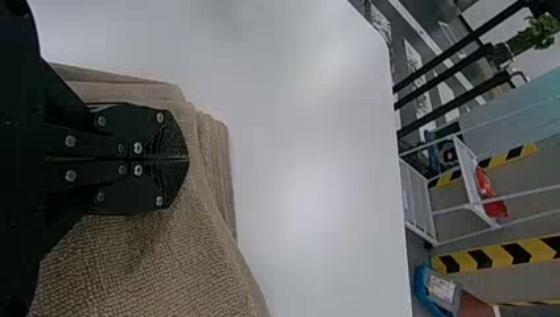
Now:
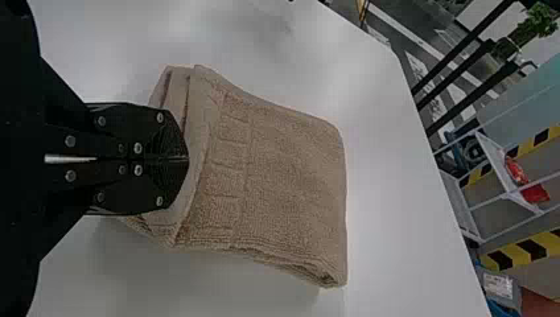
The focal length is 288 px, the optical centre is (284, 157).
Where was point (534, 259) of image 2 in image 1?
[479, 268]
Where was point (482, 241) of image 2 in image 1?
[437, 243]
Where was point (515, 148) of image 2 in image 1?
[487, 159]
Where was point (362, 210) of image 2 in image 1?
[283, 258]
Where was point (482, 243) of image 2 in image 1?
[436, 246]
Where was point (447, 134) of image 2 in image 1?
[426, 132]
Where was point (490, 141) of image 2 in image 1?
[466, 149]
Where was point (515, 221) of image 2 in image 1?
[472, 230]
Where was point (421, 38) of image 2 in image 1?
[423, 28]
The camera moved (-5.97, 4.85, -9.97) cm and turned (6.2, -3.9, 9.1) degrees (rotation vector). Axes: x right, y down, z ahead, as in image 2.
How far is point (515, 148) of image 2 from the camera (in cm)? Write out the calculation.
In image 1: (487, 159)
Lens distortion: small
Corrected for the turn = (487, 159) rotated by (-6.2, 3.9, -9.1) degrees = (518, 156)
Disparity in y = 156 - 148 = 8 px, too small to triangulate
Estimated depth ≈ 202.6 cm
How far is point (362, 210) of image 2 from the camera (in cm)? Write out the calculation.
In image 1: (283, 258)
Lens distortion: small
Corrected for the turn = (283, 258) rotated by (-6.2, 3.9, -9.1) degrees = (322, 292)
Disparity in y = 292 - 210 = 82 px
Pixels from centre = 292 - 157 = 135 px
Depth = (focal length · move down - pixels from centre · move ahead) / disparity = (288 · 4.85 - 135 · (-9.97)) / 82 = (1396.8 - (-1345.95)) / 82 = 2742.75 / 82 = 33.4 cm
